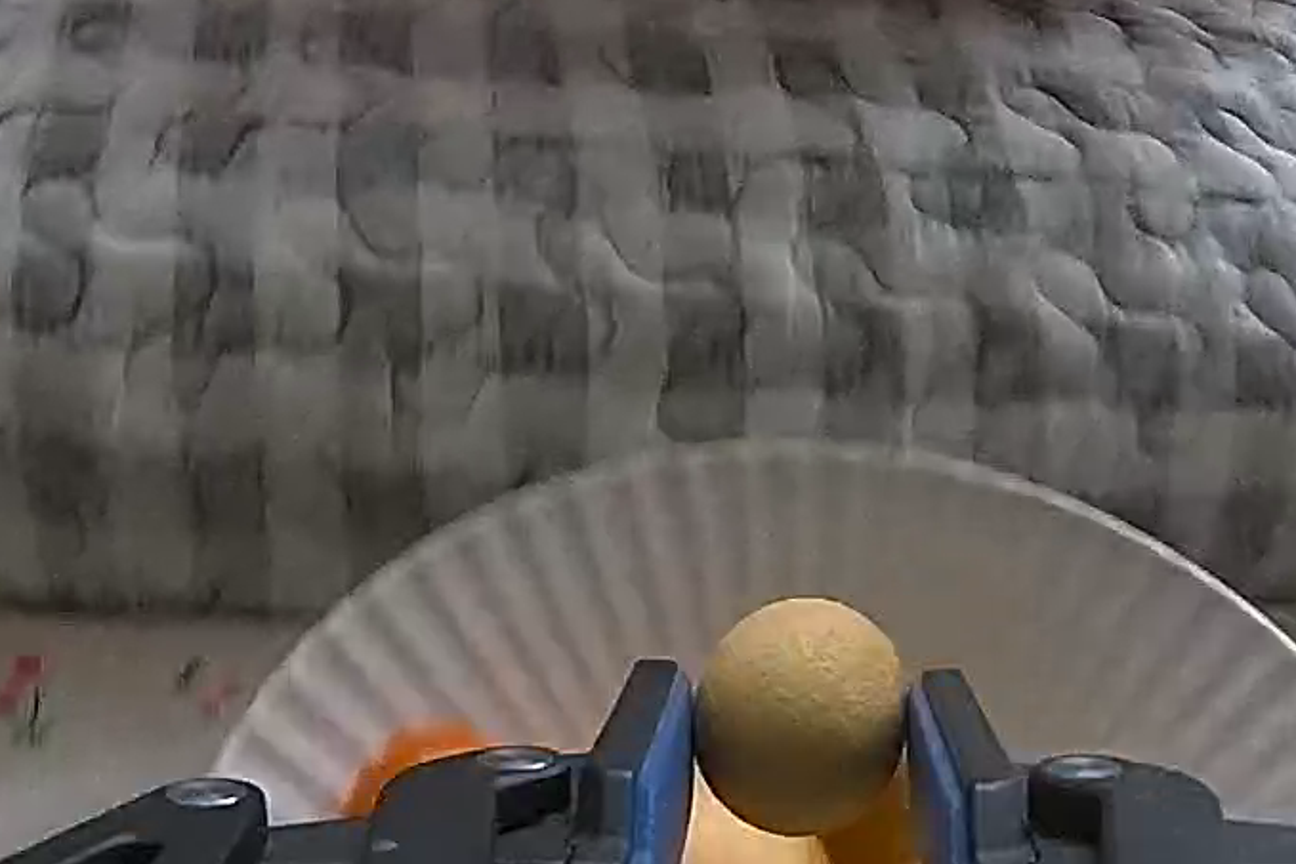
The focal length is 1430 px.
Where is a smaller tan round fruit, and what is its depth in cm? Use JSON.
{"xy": [796, 740], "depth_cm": 13.8}
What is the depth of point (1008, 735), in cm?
24.9
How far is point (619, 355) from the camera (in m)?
0.26
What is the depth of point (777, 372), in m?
0.27
